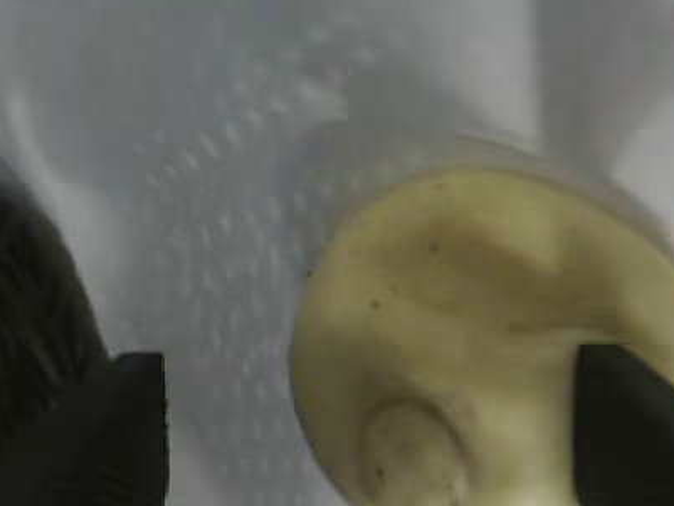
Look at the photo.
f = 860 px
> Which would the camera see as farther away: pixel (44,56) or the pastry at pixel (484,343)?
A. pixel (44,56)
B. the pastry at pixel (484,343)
A. pixel (44,56)
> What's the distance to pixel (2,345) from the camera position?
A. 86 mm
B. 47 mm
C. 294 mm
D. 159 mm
D. 159 mm
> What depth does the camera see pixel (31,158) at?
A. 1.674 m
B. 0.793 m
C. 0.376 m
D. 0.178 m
D. 0.178 m
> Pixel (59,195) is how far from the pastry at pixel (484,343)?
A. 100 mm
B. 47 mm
A. 100 mm
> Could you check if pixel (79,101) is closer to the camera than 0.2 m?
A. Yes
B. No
A. Yes
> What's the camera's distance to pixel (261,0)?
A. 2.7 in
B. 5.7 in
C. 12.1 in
B. 5.7 in
